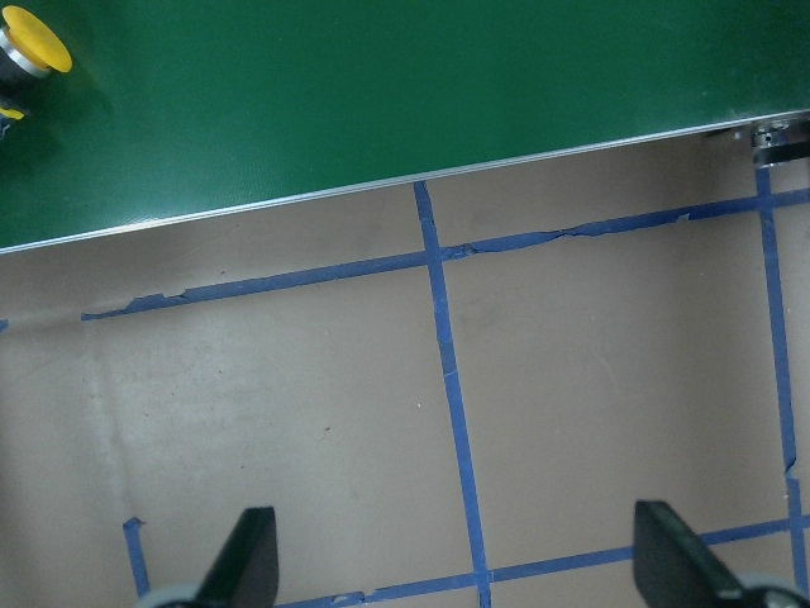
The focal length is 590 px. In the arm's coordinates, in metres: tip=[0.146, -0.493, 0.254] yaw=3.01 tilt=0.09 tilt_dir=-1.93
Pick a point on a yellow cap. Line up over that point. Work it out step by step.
Yellow cap: pixel (32, 37)
Going straight down, the gripper lands at: (418, 375)
Offset right in the picture ~ -0.204 m
Offset up in the picture ~ 0.201 m
Picture right, in the arm's axes = (cos(yaw), sin(yaw)) = (cos(3.01), sin(3.01)) = (-0.991, 0.131)
Picture up, in the arm's axes = (-sin(yaw), cos(yaw)) = (-0.131, -0.991)
Move = offset right * picture right + offset up * picture up = -0.204 * (-0.991, 0.131) + 0.201 * (-0.131, -0.991) = (0.176, -0.226) m
Goal = tip + move = (0.146, -0.493) + (0.176, -0.226) = (0.322, -0.719) m
Length of the move = sqrt(0.176**2 + (-0.226)**2) = 0.286 m
Lined up before moving (within 0.02 m)? 0.286 >= 0.02, so no
